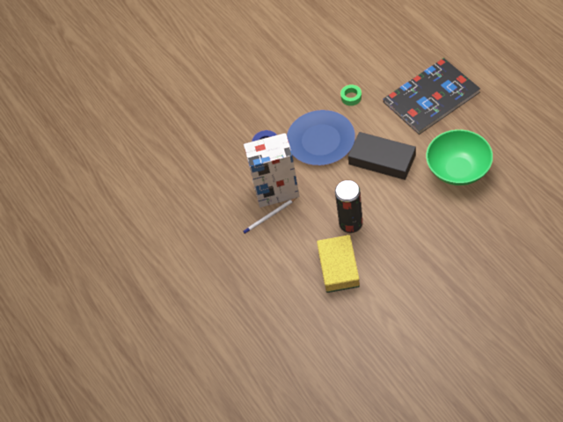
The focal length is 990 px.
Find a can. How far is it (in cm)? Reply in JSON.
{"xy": [348, 207], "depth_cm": 206.1}
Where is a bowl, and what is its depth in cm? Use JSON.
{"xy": [459, 157], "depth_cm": 222.3}
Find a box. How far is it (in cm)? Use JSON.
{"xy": [272, 170], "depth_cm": 211.2}
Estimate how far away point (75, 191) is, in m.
2.301
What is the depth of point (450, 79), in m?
2.335
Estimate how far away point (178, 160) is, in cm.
231.6
